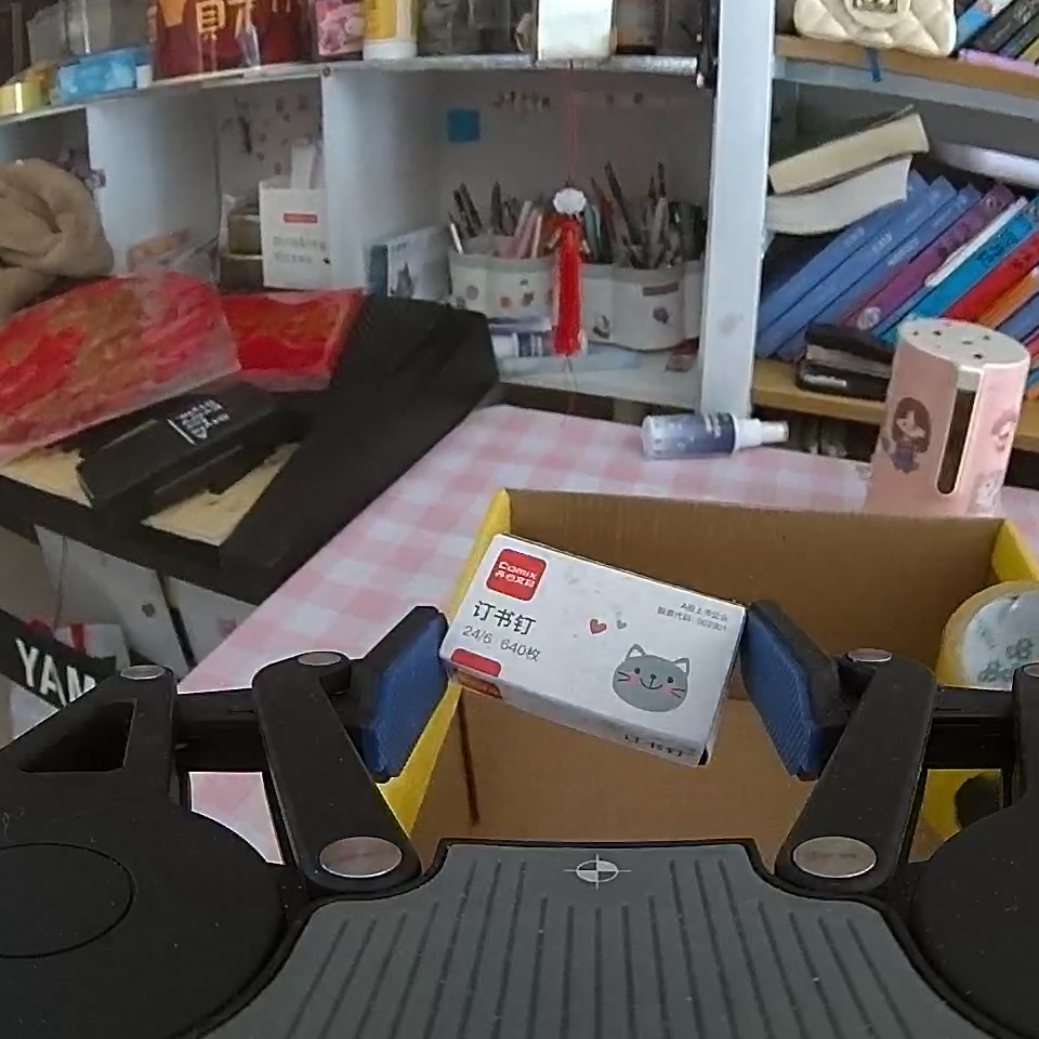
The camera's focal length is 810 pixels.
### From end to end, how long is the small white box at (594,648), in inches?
A ruler laid along the small white box at (594,648) would read about 1.9 in.

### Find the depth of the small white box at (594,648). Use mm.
From where the picture was taken, the small white box at (594,648) is about 134 mm away.

